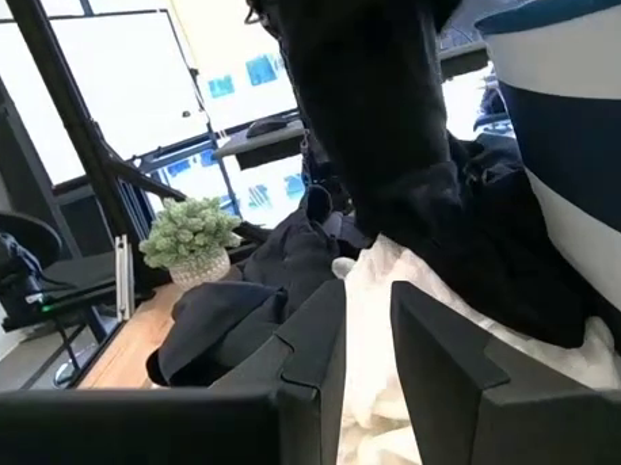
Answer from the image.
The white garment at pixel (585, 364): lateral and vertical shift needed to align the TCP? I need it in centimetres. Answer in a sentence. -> Lining up the fingers on the white garment means moving them 13.9 cm to the right and 11.1 cm down.
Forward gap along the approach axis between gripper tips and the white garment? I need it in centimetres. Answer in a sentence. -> To be level with the white garment, the gripper must still advance 11.4 cm.
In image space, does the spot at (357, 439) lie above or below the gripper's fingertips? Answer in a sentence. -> The spot at (357, 439) appears below the gripper's fingertips in the camera image.
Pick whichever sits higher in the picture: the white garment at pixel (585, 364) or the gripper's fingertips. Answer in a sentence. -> In the picture, the gripper's fingertips appear higher than the white garment at pixel (585, 364).
